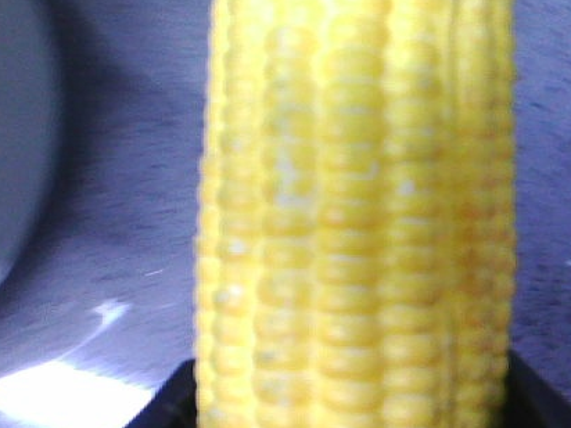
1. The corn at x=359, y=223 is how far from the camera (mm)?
77
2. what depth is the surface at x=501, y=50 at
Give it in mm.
85
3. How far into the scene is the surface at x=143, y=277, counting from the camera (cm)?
29.5
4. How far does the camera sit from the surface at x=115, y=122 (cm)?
30.7
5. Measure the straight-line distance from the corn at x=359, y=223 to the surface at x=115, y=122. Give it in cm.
24.7
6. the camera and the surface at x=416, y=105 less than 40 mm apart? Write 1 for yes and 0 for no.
0
